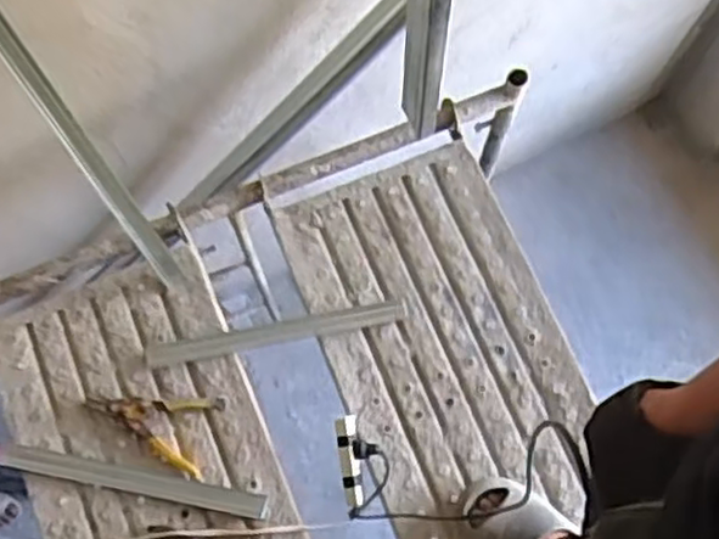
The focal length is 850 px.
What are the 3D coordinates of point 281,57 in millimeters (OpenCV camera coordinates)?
(-186, -505, 2016)

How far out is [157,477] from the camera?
1431 mm

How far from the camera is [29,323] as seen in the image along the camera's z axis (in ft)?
5.06

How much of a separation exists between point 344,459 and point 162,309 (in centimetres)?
42.9

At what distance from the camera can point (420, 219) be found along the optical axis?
1622mm

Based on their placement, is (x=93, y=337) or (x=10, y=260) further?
(x=10, y=260)

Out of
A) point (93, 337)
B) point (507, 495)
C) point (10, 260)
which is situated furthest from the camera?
point (10, 260)

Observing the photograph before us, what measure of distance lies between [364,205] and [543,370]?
457 millimetres

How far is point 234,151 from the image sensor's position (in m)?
2.28

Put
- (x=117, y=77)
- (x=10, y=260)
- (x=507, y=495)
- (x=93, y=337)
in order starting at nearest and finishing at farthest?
(x=507, y=495) < (x=93, y=337) < (x=117, y=77) < (x=10, y=260)

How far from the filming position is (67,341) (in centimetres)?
153.1

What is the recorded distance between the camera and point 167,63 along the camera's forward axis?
6.221 ft

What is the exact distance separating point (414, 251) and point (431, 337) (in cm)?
17.9

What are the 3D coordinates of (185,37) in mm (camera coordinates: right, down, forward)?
(-378, -506, 1839)

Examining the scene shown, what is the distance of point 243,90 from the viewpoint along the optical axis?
2094mm

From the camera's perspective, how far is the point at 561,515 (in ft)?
4.52

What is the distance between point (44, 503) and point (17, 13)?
0.86m

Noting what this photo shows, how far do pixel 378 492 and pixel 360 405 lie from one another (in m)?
0.15

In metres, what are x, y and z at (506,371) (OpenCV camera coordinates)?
(0.265, 0.184, 1.521)

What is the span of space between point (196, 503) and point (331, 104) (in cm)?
118.0

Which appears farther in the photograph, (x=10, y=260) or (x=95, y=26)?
(x=10, y=260)

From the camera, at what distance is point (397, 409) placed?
1.51 meters

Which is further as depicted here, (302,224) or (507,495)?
(302,224)
